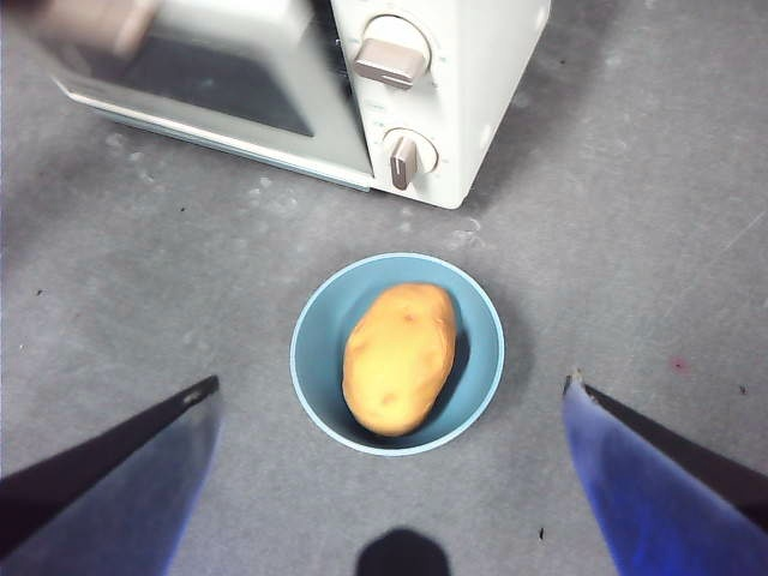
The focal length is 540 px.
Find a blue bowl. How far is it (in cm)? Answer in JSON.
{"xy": [340, 303], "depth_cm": 34.4}
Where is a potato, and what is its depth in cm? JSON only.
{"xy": [401, 345], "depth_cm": 30.3}
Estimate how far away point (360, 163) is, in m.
0.378
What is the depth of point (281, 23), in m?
0.292
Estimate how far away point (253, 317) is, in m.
0.386
